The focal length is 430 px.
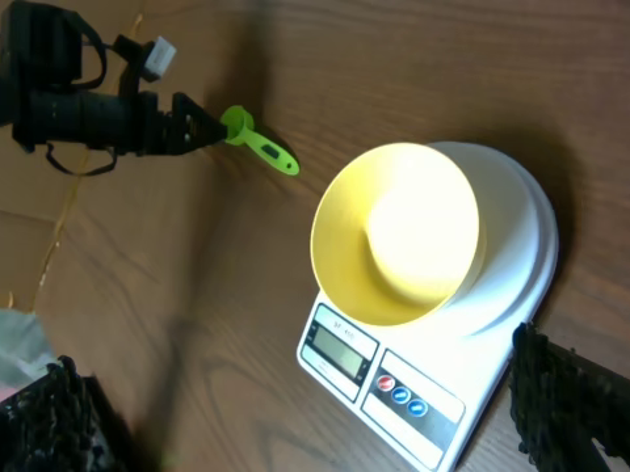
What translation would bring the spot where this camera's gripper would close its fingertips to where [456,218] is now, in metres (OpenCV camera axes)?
(0.098, -0.046, 0.189)

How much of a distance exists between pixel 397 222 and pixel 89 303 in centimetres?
60.6

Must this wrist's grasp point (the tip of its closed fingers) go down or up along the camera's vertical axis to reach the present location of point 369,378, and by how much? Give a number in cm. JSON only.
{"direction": "down", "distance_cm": 7.5}

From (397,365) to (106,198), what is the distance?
2.103 ft

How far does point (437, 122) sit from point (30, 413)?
0.351 m

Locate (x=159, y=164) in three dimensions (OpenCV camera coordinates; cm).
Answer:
(-24.5, -11.3, 65.1)

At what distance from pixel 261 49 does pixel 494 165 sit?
374 mm

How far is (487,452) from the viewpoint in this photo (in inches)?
11.29

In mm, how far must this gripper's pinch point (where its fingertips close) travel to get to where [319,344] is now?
279

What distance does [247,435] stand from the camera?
0.419 meters

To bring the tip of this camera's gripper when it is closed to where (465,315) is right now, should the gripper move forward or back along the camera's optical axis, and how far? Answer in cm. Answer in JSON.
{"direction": "forward", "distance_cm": 18.2}

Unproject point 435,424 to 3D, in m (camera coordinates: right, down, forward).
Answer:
(0.080, 0.127, 0.293)

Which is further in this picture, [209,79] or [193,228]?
[209,79]

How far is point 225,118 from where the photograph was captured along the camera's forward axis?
0.511 metres

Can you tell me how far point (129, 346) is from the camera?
594 millimetres

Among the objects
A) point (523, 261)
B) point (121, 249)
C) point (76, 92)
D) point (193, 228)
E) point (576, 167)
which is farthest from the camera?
point (121, 249)

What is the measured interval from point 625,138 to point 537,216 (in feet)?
0.258

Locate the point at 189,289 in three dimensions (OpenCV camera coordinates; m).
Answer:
(-0.160, 0.067, 0.531)

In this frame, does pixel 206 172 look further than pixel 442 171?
Yes

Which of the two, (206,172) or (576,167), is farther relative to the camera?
(206,172)

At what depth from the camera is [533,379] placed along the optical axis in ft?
0.281

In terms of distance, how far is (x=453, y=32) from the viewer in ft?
1.218

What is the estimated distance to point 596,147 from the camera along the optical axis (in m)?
0.287

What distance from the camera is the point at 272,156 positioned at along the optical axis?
0.467 m

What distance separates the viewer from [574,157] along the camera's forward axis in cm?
29.3

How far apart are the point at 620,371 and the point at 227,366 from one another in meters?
0.343

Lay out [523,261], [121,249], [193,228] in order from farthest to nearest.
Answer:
[121,249]
[193,228]
[523,261]
